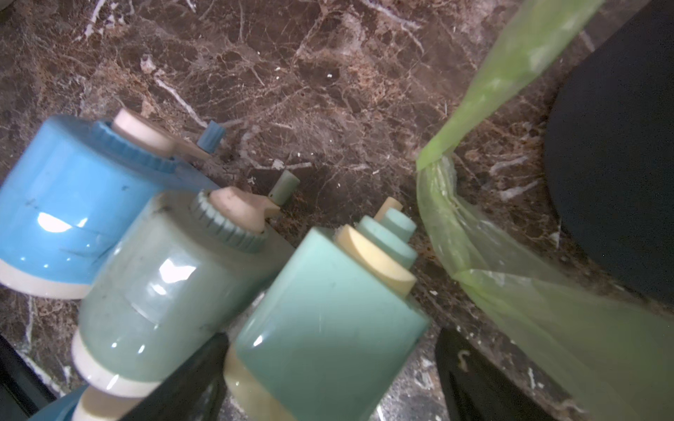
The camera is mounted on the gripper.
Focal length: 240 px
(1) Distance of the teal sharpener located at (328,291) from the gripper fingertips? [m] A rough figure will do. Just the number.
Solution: 0.03
